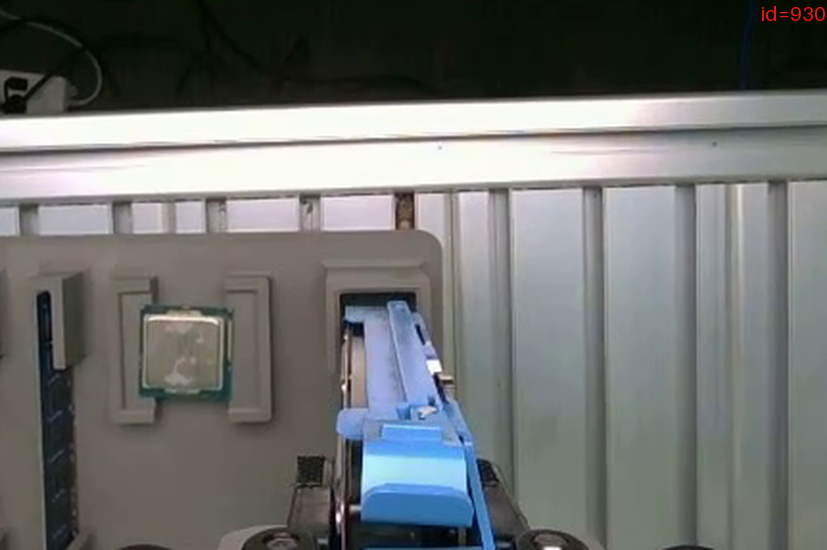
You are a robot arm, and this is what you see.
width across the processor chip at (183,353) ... 35 millimetres
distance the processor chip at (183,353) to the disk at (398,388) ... 153 millimetres
